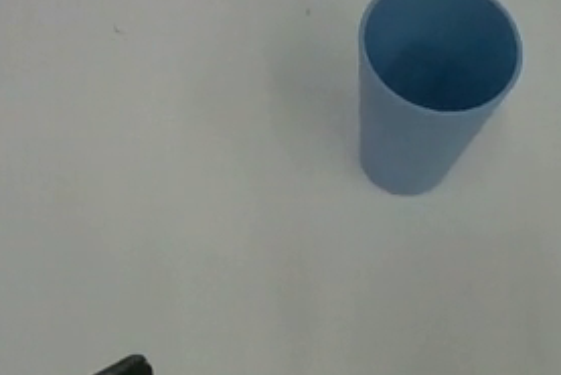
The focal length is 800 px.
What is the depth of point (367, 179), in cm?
52.2
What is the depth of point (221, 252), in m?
0.49
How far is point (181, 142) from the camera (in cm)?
51.3
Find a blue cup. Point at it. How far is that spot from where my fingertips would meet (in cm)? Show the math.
Where the fingertips would meet: pixel (381, 370), depth ~ 14.9 cm
Blue cup: pixel (440, 39), depth ~ 46.4 cm
Ahead = object depth - fingertip depth = 46.4 - 14.9 = 31.5 cm
Right of the fingertips ~ 3.1 cm
Down from the fingertips ~ -15.4 cm
Total distance = sqrt(ahead**2 + right**2 + down**2) = sqrt(31.5**2 + 3.1**2 + (-15.4)**2) = 35.2 cm
